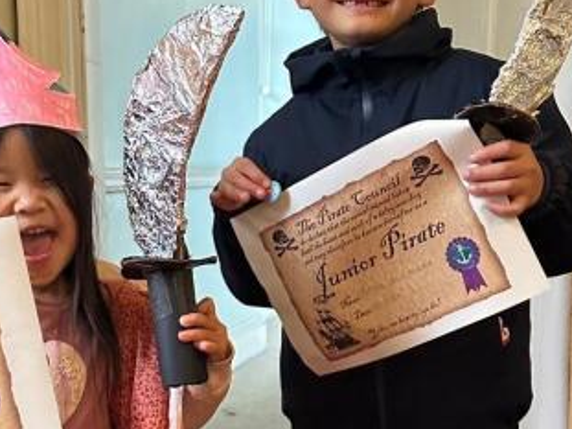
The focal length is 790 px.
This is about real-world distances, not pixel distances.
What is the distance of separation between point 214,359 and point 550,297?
0.76 meters

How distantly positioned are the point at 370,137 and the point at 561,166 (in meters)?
0.19

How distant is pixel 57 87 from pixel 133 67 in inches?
54.1

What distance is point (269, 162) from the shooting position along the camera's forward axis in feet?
2.99

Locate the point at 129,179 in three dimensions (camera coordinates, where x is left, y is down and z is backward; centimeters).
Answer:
(13, -3, -67)

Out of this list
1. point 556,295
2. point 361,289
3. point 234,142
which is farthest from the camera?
point 234,142

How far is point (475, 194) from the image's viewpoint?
2.39 feet

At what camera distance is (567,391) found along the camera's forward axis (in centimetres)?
125

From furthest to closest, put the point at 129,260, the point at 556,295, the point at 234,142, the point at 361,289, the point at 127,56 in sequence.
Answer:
the point at 234,142
the point at 127,56
the point at 556,295
the point at 361,289
the point at 129,260

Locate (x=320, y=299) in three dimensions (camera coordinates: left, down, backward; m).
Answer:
(-0.03, 0.08, -0.80)

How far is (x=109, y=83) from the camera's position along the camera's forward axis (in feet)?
6.38

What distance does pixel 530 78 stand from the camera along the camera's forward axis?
68 centimetres

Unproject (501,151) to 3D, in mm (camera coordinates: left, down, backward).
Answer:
(-188, -56, -713)

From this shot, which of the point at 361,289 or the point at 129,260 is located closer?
the point at 129,260

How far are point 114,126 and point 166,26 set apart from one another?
474 mm

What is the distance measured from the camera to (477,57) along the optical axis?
887 mm

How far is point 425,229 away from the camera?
0.76 meters

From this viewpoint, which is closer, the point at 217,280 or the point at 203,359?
the point at 203,359

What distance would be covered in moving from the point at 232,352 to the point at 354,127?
0.30m

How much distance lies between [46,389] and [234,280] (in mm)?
292

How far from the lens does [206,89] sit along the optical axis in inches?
24.7

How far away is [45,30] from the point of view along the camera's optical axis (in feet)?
5.08

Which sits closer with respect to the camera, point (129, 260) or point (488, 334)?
point (129, 260)
